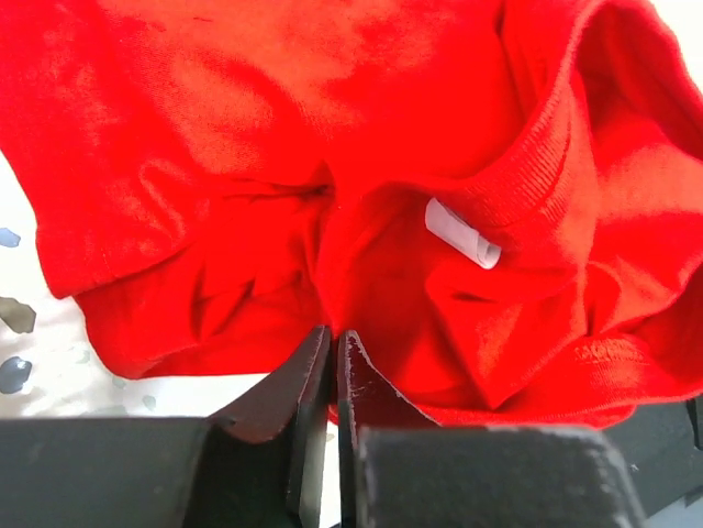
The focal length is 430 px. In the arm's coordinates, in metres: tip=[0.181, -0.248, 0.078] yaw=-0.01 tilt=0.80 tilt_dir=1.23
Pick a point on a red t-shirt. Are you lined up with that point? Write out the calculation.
Red t-shirt: at (231, 164)
Where the gripper would land, going straight down: (310, 316)
Gap right in the image: about -0.033 m
Gap up in the image: about 0.060 m
Image right, in the arm's axes = (cos(yaw), sin(yaw)) = (cos(-0.01), sin(-0.01)) = (1.000, -0.010)
Image up, in the arm's axes = (-sin(yaw), cos(yaw)) = (0.010, 1.000)
Move = gap right * image right + gap up * image up = -0.033 * (1.000, -0.010) + 0.060 * (0.010, 1.000) = (-0.032, 0.060) m
Goal = tip + move = (0.181, -0.248) + (-0.032, 0.060) = (0.149, -0.188) m
Distance to move = sqrt((-0.032)^2 + 0.060^2) = 0.068 m
Lined up (within 0.02 m)? 0.068 >= 0.02, so no
